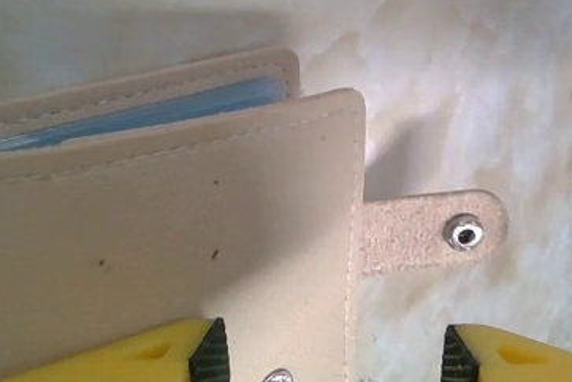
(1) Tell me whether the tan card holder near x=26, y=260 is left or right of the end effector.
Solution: left
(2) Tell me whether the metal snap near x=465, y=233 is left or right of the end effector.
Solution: right
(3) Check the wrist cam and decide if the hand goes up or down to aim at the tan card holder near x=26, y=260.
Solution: up
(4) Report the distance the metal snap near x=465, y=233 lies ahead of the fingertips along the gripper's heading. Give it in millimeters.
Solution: 30 millimeters
